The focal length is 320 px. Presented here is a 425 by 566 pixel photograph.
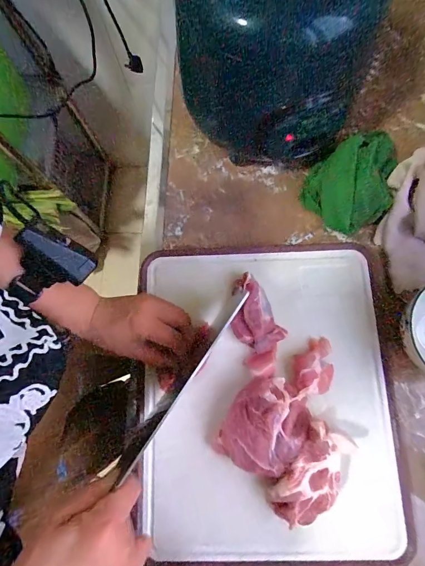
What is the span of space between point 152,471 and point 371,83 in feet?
1.991

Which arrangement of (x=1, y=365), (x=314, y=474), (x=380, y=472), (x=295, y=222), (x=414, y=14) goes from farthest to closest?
1. (x=414, y=14)
2. (x=295, y=222)
3. (x=380, y=472)
4. (x=314, y=474)
5. (x=1, y=365)

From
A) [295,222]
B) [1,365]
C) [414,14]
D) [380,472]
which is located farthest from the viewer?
[414,14]

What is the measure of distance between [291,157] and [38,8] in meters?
0.774

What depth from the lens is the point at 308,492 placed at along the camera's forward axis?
0.320 metres

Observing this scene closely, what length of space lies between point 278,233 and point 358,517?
1.133ft

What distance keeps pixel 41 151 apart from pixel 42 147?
0.013m

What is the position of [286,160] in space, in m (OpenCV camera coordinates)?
(0.107, -0.176, 0.455)

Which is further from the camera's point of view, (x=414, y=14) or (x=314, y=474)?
(x=414, y=14)

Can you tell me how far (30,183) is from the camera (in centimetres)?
85.3

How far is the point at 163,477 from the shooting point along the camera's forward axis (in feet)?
1.198

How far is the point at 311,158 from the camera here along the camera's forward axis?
0.450 meters

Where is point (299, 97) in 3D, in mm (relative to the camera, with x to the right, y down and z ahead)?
(113, -242, 411)

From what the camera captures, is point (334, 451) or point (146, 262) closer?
point (334, 451)

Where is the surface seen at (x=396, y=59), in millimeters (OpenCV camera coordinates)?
(278, -337, 477)

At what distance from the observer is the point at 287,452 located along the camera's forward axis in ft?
1.086

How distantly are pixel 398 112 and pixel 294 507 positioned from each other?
534mm

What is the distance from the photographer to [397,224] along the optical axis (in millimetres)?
404

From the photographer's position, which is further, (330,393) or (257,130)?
(257,130)

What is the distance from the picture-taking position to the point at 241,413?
337 mm

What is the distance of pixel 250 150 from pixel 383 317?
0.290 m

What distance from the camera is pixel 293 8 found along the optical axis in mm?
338

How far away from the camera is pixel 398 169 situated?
413 millimetres
